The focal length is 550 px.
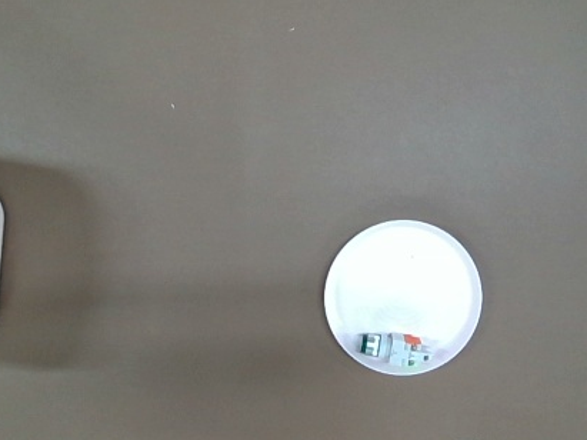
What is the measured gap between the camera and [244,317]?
2.230 feet

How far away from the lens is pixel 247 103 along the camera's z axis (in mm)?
671

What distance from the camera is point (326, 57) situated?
66.0cm

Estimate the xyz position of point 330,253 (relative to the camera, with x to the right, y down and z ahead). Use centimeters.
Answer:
(4.5, 4.1, 66.7)

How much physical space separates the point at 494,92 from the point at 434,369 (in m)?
0.338

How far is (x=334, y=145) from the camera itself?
66.2 cm

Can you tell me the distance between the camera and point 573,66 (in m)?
0.631

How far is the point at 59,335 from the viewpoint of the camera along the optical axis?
70.4 cm

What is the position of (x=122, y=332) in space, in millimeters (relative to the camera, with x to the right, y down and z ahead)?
(-213, 140, 696)

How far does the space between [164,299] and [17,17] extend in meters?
0.383

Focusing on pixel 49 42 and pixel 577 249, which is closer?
pixel 577 249

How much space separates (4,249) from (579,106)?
71.7 cm

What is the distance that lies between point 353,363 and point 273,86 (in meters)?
0.348

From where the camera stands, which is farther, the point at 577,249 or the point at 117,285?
the point at 117,285

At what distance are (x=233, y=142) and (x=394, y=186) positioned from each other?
0.656ft

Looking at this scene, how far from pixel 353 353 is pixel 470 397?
0.510 feet

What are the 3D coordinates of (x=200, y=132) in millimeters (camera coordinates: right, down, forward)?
(-110, -105, 678)

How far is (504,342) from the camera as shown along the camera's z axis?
647 mm

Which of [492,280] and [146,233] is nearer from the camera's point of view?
[492,280]

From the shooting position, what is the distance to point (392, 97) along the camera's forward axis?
2.143ft

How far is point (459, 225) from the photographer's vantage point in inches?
25.57
